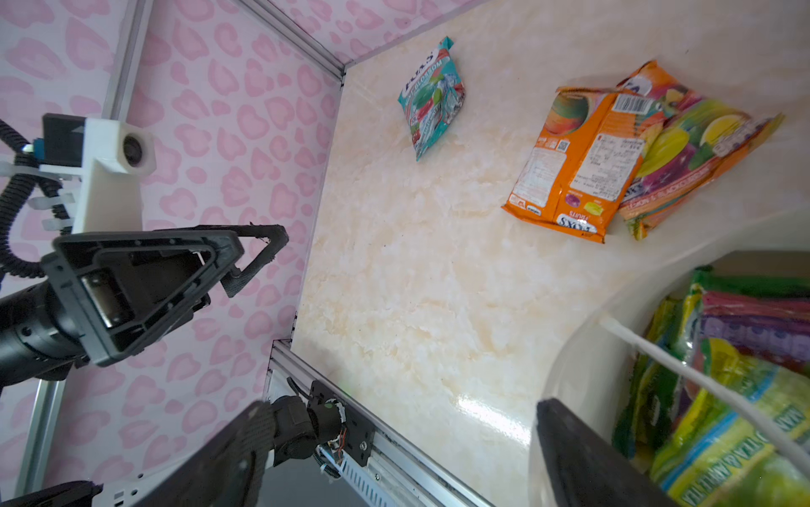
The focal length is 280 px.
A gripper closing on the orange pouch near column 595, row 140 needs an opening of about 116 millimeters.
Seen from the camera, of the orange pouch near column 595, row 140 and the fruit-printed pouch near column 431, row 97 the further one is the fruit-printed pouch.
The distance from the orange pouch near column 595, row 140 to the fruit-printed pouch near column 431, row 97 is 270 millimeters.
